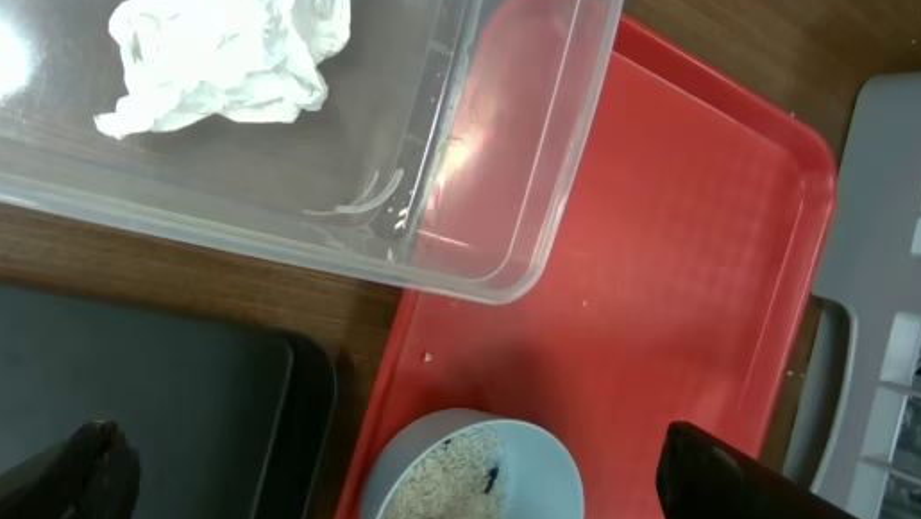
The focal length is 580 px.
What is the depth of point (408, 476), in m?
0.294
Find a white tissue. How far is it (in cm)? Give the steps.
Pixel: (224, 40)
Opposite edges: (114, 35), (342, 48)
Size in pixels = sqrt((342 - 114)^2 + (48 - 35)^2) = 228 px
Real size: about 8.7 cm
Depth = focal length * real size / size in pixels = 580 * 8.7 / 228 = 22.1 cm
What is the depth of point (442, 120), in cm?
29.0
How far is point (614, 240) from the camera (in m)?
0.347
